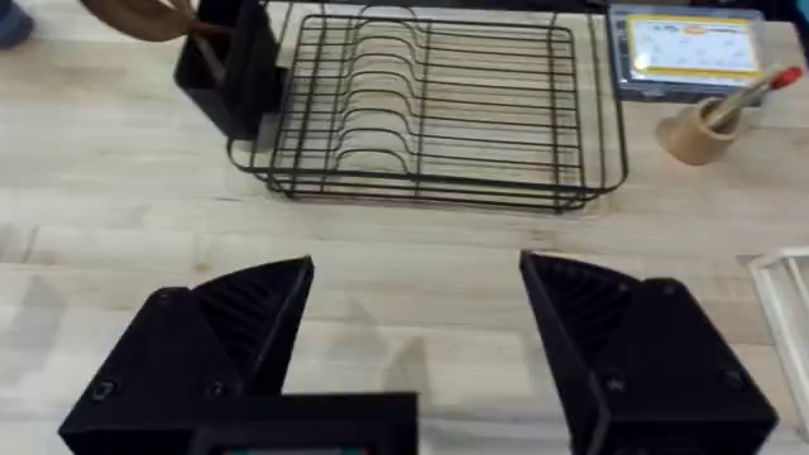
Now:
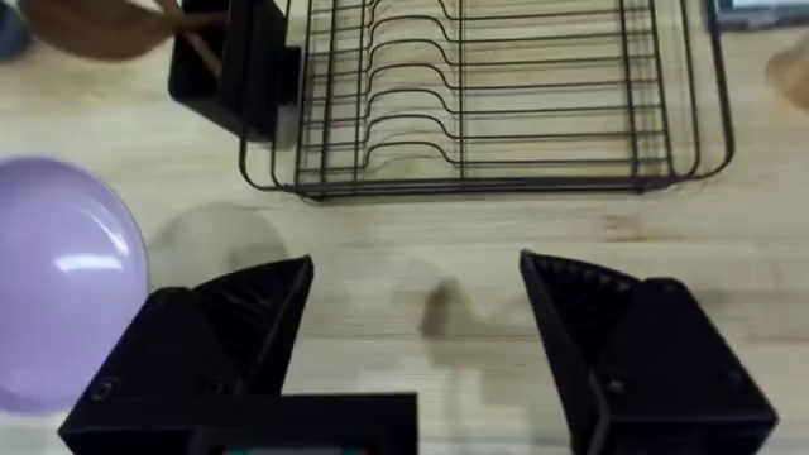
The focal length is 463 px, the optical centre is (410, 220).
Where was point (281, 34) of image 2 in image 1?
[273, 56]
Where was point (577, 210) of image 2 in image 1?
[509, 223]
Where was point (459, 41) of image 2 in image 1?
[423, 80]
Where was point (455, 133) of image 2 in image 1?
[414, 150]
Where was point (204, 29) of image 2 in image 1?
[212, 36]
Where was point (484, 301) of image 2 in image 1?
[428, 292]
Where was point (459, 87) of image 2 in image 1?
[420, 115]
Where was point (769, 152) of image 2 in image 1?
[657, 190]
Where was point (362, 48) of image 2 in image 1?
[341, 76]
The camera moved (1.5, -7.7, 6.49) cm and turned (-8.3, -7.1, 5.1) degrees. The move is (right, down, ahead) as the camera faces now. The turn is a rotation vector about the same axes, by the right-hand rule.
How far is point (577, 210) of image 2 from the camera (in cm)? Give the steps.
In image 1: (509, 223)
Lens distortion: small
With the camera's turn undone = (509, 223) rotated by (8.3, 7.1, -5.1) degrees = (569, 142)
Shift in y = 142 − 210 = -68 px
Pixels from centre = 142 − 220 = -78 px
Depth = (focal length × move down − pixels from centre × move ahead) ÷ shift = (463 × (-7.7) − (-78) × 6.49) ÷ (-68) = (-3565.1 − (-506.22)) ÷ (-68) = -3058.88 ÷ (-68) = 45.0 cm
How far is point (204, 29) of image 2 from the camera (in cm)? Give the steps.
In image 1: (212, 36)
Lens distortion: small
With the camera's turn undone = (212, 36) rotated by (8.3, 7.1, -5.1) degrees = (247, -19)
Shift in y = -19 − 29 = -48 px
Pixels from centre = -19 − 220 = -239 px
Depth = (focal length × move down − pixels from centre × move ahead) ÷ shift = (463 × (-7.7) − (-239) × 6.49) ÷ (-48) = (-3565.1 − (-1551.11)) ÷ (-48) = -2013.99 ÷ (-48) = 42.0 cm
